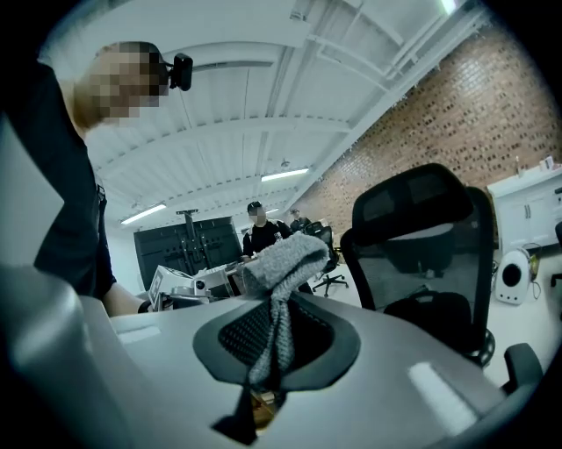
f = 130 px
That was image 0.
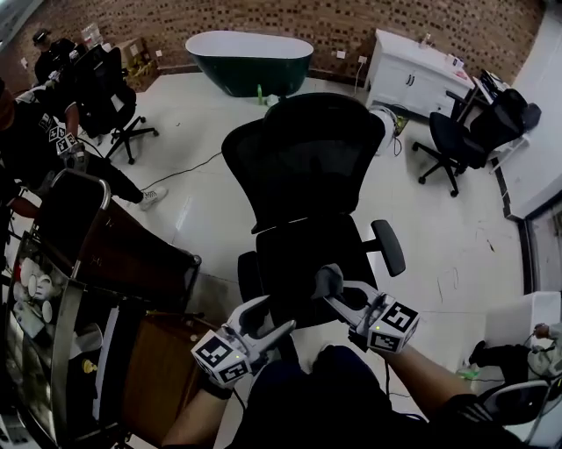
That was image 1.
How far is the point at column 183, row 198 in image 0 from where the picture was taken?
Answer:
approximately 2.89 m
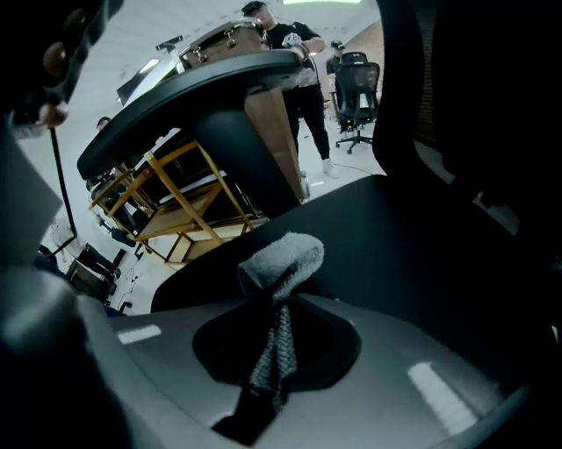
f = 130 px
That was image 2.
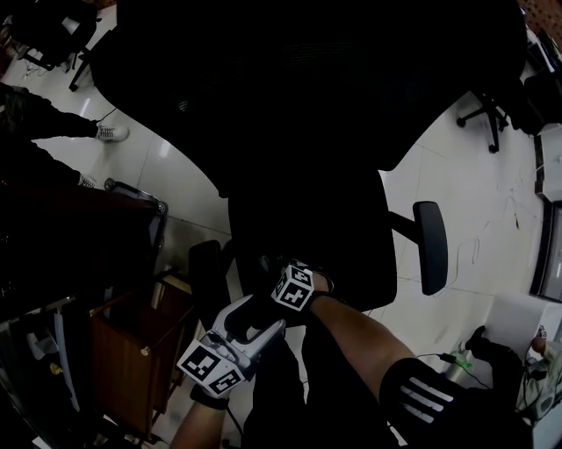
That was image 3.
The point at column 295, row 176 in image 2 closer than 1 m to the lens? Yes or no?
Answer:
yes
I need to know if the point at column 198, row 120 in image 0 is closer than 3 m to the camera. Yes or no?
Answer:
yes
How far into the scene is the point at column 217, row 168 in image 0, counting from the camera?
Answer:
approximately 2.55 m
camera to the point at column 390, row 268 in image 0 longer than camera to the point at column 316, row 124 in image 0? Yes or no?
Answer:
no
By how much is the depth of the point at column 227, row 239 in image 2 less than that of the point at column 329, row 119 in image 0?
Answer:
1.22 m
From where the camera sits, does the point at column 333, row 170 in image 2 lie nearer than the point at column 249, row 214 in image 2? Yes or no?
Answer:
no
